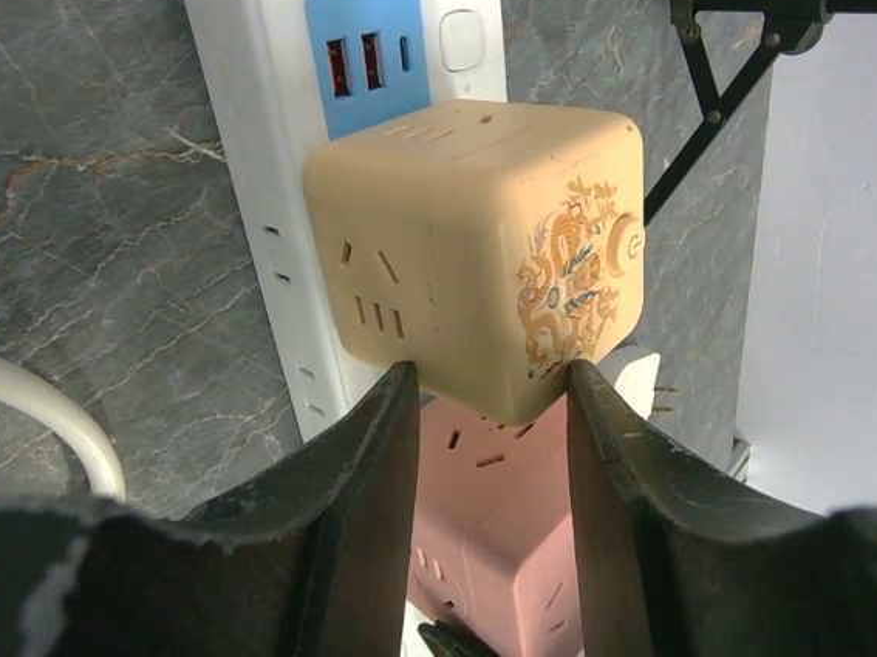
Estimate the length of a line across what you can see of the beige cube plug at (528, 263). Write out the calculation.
Real span ≈ 7.5 cm
Edge pixels: (320, 263), (642, 263)
Span in the image = 642 - 320 = 322 px
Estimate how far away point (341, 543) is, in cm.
6.3
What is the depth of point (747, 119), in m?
0.431
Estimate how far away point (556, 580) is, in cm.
16.0
